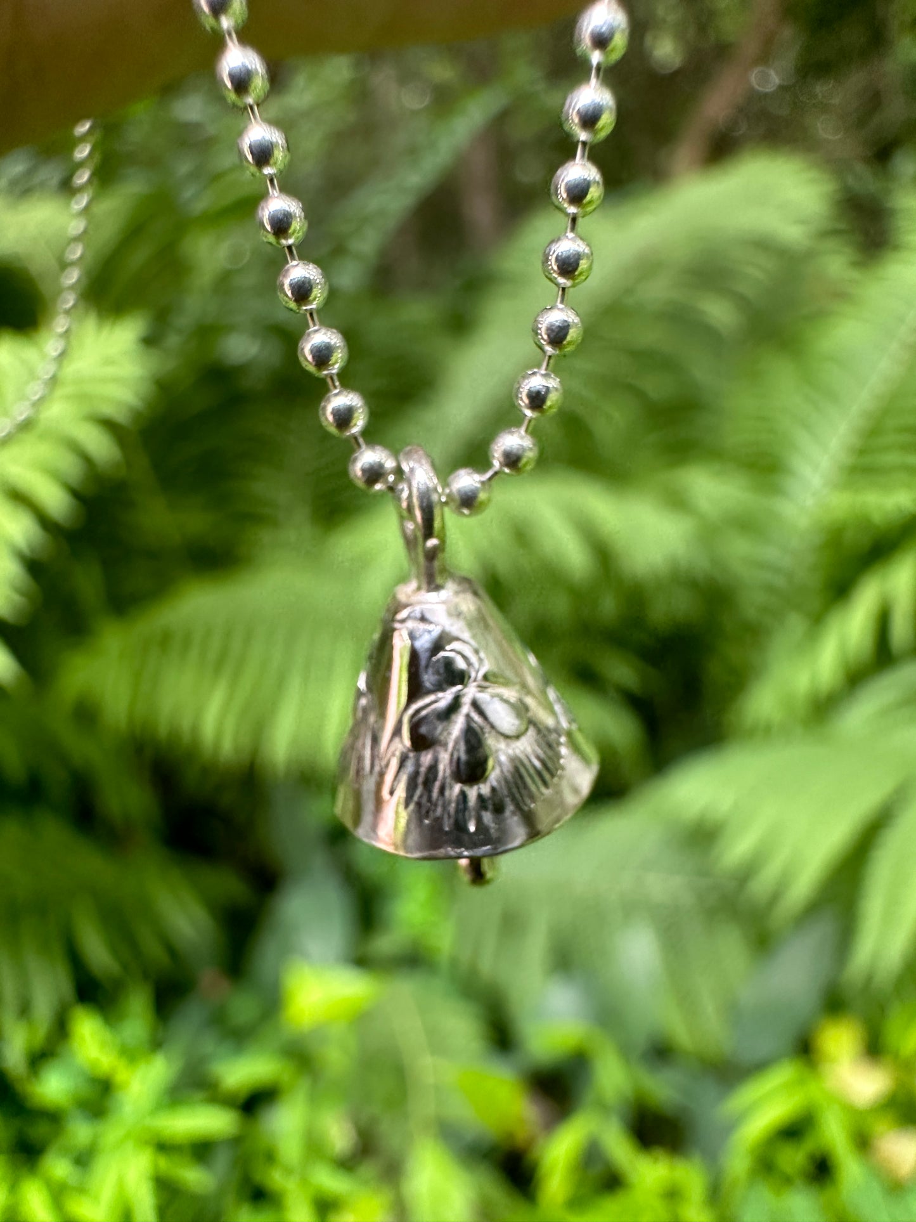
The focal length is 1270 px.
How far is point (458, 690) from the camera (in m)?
0.064
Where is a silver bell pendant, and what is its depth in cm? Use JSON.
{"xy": [453, 718], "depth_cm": 6.4}
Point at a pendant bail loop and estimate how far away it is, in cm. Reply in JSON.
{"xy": [423, 519], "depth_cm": 6.3}
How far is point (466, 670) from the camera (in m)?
0.064
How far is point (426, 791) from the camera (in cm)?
6.4
